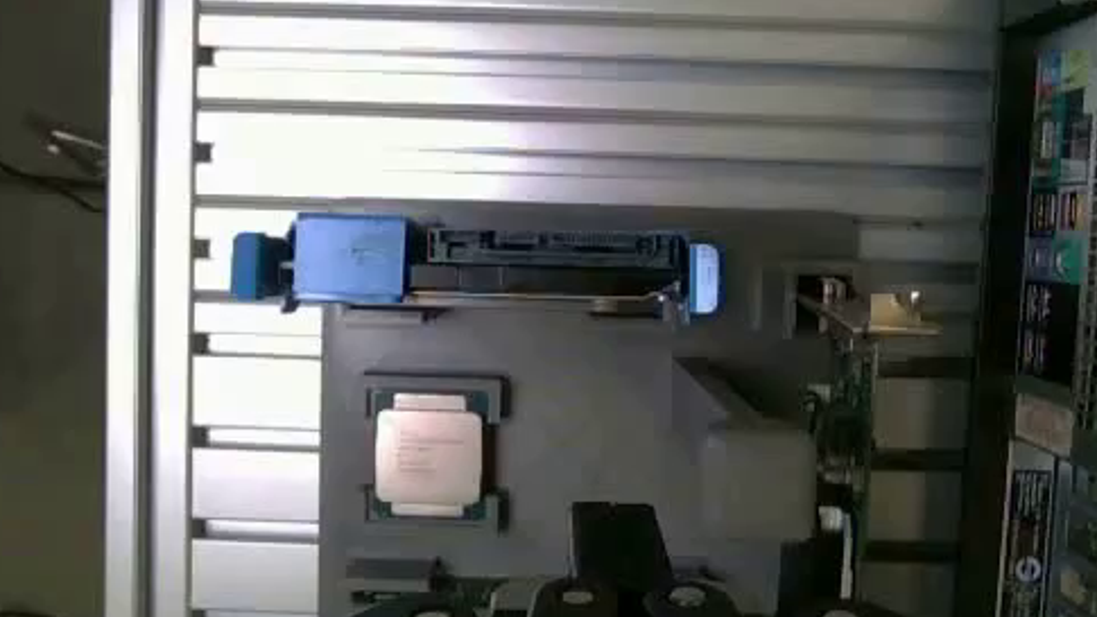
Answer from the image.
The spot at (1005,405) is 1.5cm above the table.
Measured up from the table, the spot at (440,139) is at 0.0cm.
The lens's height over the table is 36.9cm.
